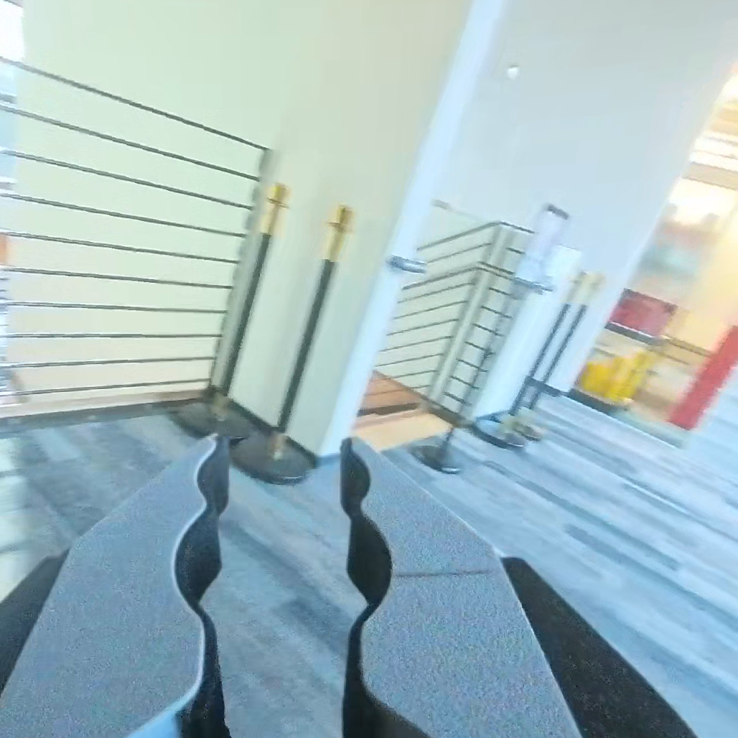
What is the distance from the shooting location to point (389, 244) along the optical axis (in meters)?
2.211

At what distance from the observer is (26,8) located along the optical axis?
1843mm

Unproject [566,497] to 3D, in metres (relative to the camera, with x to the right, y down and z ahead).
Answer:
(0.991, 0.714, 3.077)

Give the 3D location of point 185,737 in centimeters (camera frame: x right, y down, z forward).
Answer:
(-2.2, 4.5, 6.0)

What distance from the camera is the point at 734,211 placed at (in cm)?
477.3

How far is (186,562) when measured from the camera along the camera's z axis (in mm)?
88

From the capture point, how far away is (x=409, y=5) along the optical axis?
2167mm

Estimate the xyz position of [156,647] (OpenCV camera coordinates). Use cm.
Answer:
(-2.9, 3.8, 6.9)

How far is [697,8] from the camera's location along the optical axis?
15.546 feet

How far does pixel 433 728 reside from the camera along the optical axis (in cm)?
6.2

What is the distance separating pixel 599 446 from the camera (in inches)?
166.06

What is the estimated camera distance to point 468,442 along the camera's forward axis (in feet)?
11.098
